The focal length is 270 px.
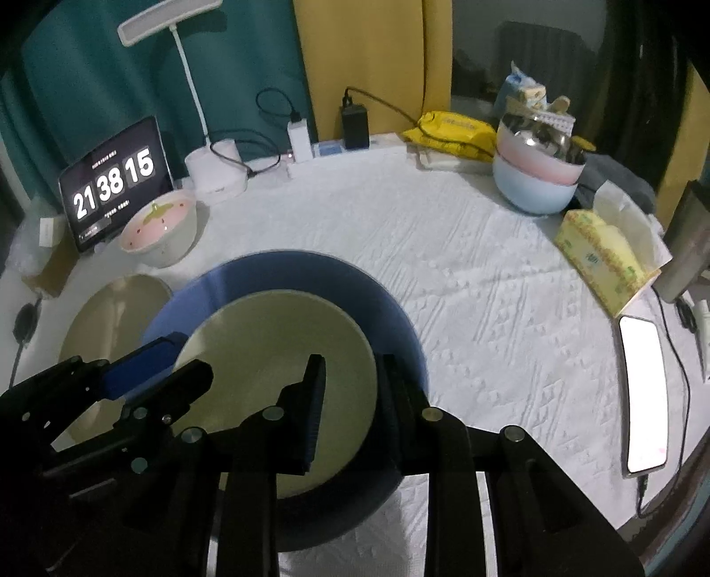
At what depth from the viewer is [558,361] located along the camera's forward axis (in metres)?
0.17

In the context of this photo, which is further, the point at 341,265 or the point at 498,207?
the point at 498,207

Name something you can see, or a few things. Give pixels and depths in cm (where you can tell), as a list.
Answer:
- clock tablet (116, 178)
- yellow tissue box (604, 258)
- cream bowl (266, 337): 16.4 cm
- pink strawberry bowl (160, 227): 31.7 cm
- wide blue plate (289, 271): 16.7 cm
- phone (644, 395)

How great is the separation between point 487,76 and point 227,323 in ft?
2.67

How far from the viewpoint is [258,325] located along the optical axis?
162 mm

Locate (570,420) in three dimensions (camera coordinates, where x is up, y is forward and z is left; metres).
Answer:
(-0.102, 0.143, -0.170)

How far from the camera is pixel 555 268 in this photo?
0.23 m

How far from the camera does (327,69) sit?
1.003 feet

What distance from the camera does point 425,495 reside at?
135 mm

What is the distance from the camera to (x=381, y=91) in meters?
0.34

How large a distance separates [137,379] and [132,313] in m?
0.17

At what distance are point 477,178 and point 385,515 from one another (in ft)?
1.34

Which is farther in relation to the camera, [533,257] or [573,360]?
[533,257]

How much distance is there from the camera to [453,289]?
0.768 ft

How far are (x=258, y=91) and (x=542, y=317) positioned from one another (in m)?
0.49

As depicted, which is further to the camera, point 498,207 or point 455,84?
point 455,84

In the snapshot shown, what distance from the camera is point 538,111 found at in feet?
0.88

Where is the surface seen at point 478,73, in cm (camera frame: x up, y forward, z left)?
(56.6, 49.0, -33.2)
